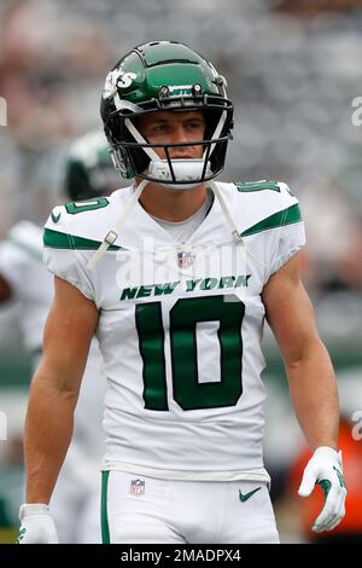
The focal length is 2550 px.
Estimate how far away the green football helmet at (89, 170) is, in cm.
1018.0
